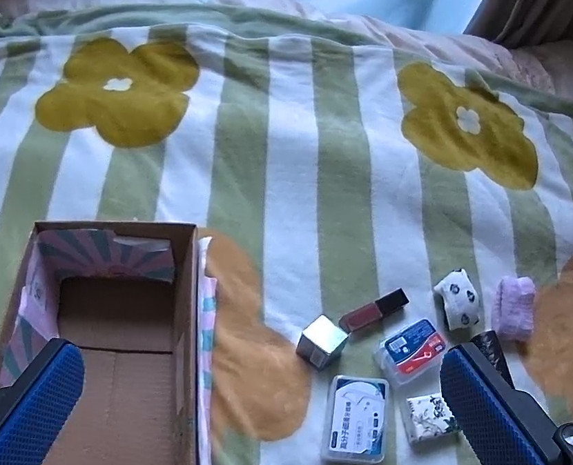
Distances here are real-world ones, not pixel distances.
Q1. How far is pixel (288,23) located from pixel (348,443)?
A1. roughly 659mm

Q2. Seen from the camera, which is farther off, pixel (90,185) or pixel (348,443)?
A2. pixel (90,185)

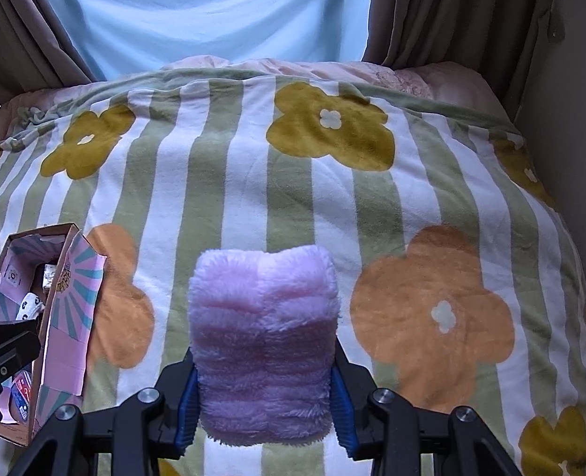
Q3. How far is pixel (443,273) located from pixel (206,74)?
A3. roughly 654mm

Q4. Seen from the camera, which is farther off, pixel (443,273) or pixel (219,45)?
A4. pixel (219,45)

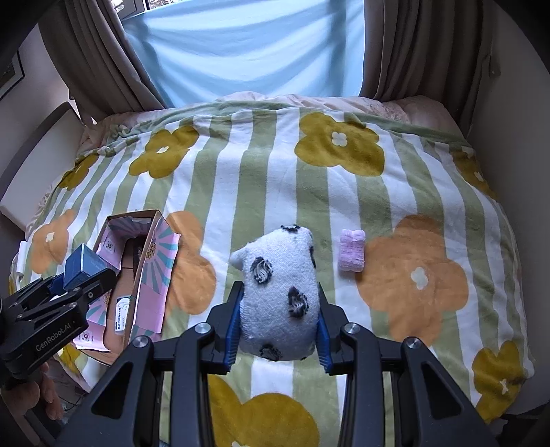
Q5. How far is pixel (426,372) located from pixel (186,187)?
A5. roughly 579mm

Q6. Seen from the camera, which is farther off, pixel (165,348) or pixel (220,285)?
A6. pixel (220,285)

